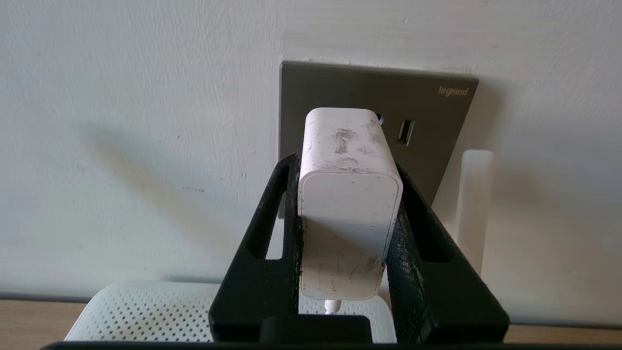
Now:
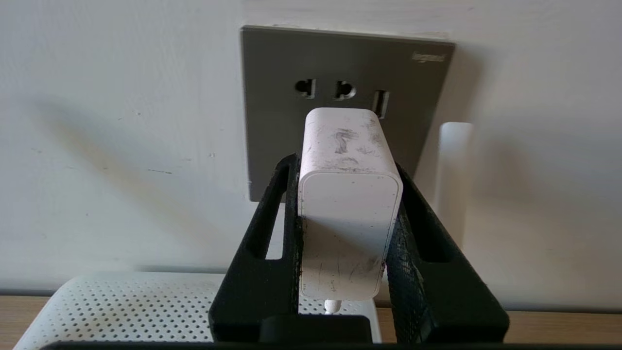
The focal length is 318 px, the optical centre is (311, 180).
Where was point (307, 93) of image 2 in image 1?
hidden
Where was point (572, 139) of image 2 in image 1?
[588, 165]
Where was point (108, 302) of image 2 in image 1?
[140, 311]
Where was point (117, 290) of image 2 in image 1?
[148, 300]
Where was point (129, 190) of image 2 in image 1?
[164, 206]
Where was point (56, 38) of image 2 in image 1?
[109, 70]
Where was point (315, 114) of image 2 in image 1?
on the gripper
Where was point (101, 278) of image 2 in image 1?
[133, 288]
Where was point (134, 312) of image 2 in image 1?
[165, 321]
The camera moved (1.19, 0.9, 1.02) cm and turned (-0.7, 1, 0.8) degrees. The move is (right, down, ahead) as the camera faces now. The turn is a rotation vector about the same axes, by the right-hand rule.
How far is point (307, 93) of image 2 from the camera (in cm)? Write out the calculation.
Same point in image 1: hidden, so can't triangulate
Depth ≈ 14.5 cm
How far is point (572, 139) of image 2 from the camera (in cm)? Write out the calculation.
Same point in image 1: (588, 165)
Lens distortion: small
Corrected for the turn = (588, 165) rotated by (0.7, -1, -0.8) degrees = (578, 158)
Shift in y = 158 - 139 = 19 px
Pixels from centre = 158 - 180 = -22 px
Depth = (focal length * move down - pixels from centre * move ahead) / shift = (318 * 0.9 - (-22) * 1.02) / 19 = (286.2 - (-22.44)) / 19 = 308.64 / 19 = 16.2 cm
